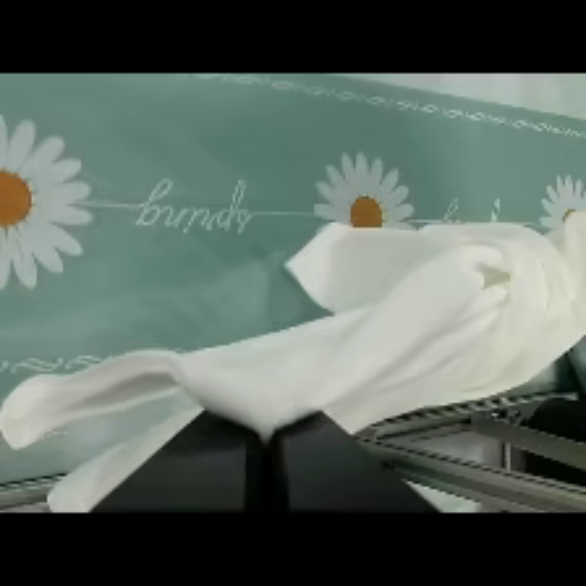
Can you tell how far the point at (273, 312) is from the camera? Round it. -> 51 centimeters
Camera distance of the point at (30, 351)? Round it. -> 41 centimeters
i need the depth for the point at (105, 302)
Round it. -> 44 centimeters
